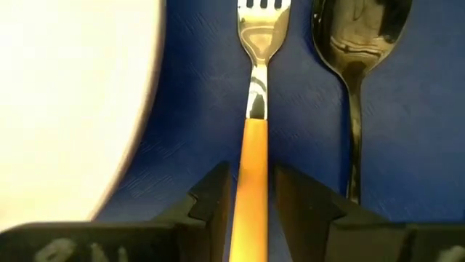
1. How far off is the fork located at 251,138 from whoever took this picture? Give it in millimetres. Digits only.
105
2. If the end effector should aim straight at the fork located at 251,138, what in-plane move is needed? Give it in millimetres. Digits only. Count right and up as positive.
[-2, 16]
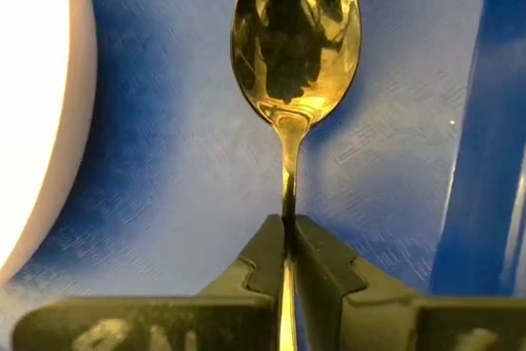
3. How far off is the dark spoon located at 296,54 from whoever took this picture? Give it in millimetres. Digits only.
99
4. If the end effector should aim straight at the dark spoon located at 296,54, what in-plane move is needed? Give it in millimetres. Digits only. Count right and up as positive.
[0, 57]
